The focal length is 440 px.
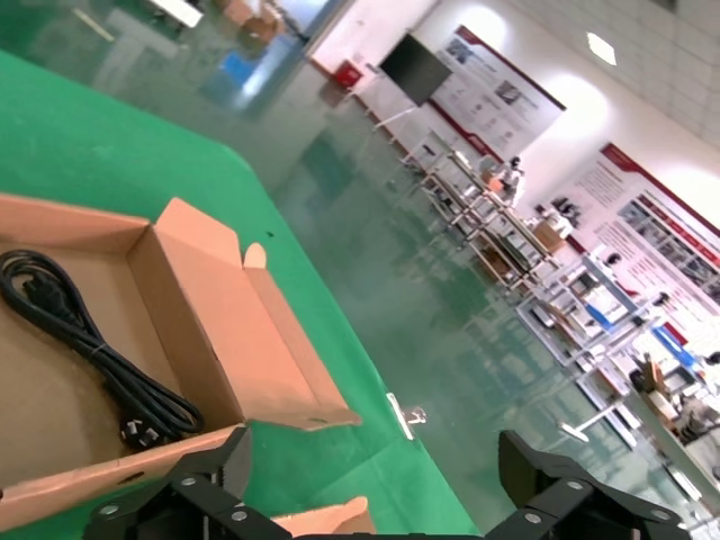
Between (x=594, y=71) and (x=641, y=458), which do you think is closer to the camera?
(x=641, y=458)

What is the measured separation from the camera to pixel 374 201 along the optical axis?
14.897ft

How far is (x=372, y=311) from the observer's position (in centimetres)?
276.0

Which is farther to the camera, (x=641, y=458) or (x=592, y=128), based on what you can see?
(x=592, y=128)

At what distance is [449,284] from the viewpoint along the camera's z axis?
409.6cm

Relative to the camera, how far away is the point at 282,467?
1.407 ft

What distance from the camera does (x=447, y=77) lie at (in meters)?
6.379

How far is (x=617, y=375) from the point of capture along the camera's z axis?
4475mm

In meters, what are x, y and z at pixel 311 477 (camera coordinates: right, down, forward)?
(-0.051, 0.208, 0.443)

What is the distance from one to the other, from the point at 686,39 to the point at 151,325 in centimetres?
553.9

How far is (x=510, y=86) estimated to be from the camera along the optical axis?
6157 mm

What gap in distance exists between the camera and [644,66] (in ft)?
16.328

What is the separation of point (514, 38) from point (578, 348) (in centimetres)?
445.0

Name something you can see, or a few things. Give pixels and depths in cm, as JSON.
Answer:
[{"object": "shallow box", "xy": [215, 326], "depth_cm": 44.6}]

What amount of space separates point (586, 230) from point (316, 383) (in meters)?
5.553

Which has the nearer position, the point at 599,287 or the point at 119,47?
the point at 119,47

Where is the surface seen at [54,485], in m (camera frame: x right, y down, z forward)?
(-0.173, 0.120, 0.245)

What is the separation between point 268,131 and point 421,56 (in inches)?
145.42
